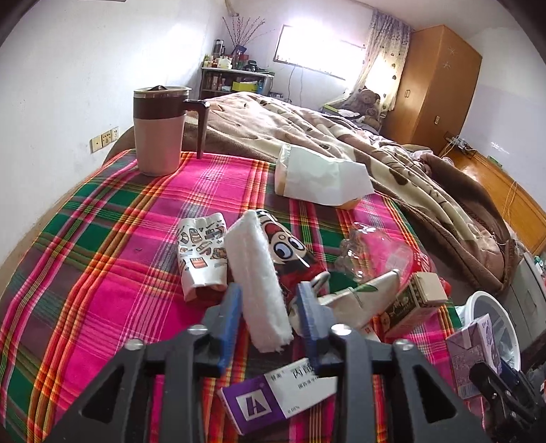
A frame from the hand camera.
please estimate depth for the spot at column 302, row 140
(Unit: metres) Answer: Roughly 0.734 metres.
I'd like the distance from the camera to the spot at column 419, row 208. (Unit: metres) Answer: It's 0.602 metres away.
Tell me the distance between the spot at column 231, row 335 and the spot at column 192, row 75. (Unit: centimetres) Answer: Best guess: 233.2 centimetres.
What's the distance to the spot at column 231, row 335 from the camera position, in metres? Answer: Roughly 0.081 metres from the viewpoint.
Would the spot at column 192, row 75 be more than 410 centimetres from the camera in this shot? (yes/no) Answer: no
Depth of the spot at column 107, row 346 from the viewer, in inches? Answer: Roughly 4.3 inches.
